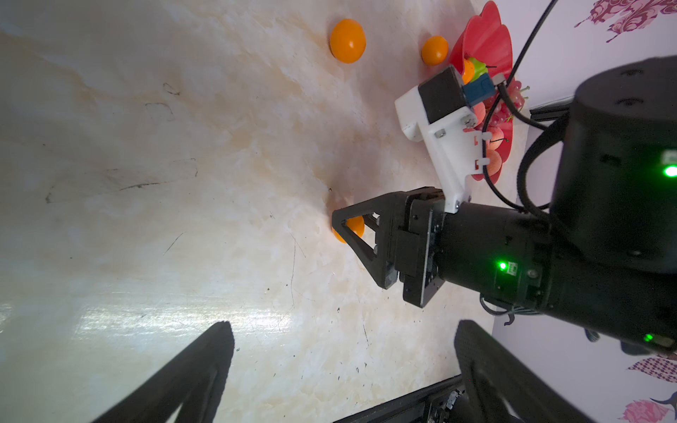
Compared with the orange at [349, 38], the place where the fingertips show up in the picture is lower.
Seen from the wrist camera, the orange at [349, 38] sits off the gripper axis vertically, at 114 mm up.
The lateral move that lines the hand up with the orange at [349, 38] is 9 mm to the right.
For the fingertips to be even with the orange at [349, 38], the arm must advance 185 mm.
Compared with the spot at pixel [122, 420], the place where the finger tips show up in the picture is higher.
